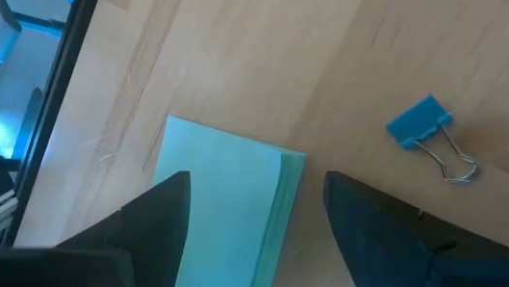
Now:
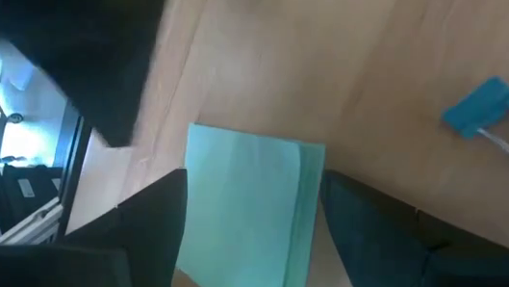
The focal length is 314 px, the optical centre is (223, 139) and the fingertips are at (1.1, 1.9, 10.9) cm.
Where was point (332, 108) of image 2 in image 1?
[295, 113]
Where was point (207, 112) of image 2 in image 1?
[176, 107]
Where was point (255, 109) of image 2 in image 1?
[222, 108]
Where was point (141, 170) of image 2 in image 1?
[104, 167]
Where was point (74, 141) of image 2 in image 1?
[35, 132]
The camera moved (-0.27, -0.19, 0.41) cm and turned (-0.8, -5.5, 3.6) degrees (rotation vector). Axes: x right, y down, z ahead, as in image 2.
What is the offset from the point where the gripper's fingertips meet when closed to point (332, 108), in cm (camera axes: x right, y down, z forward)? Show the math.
Same point in image 1: (295, 113)
Lens distortion: small
Corrected for the turn = (295, 113) rotated by (0.8, 5.5, -3.6) degrees = (326, 102)
Parallax in x = 326 − 332 = -6 px, too small to triangulate
Depth ≈ 11.6 cm
Right of the camera = (x − centre x) × depth ÷ focal length = (332 − 223) × 11.6 ÷ 314 = 4.0 cm
Down from the camera = (y − centre y) × depth ÷ focal length = (108 − 139) × 11.6 ÷ 314 = -1.1 cm
Offset = (right, down, depth) − fingertips = (4.0, -1.1, 11.6) − (1.1, 1.9, 10.9) = (2.9, -3.0, 0.7) cm
Is that point where the fingertips would close? no
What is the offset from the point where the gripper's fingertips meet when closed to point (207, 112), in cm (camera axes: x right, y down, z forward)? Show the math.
Same point in image 1: (176, 107)
Lens distortion: small
Corrected for the turn = (176, 107) rotated by (0.8, 5.5, -3.6) degrees = (204, 105)
Parallax in y = 105 − 112 = -7 px, too small to triangulate
Depth ≈ 16.3 cm
Right of the camera = (x − centre x) × depth ÷ focal length = (207 − 223) × 16.3 ÷ 314 = -0.8 cm
Down from the camera = (y − centre y) × depth ÷ focal length = (112 − 139) × 16.3 ÷ 314 = -1.4 cm
Offset = (right, down, depth) − fingertips = (-0.8, -1.4, 16.3) − (1.1, 1.9, 10.9) = (-1.9, -3.3, 5.4) cm
Is that point where the fingertips would close? no
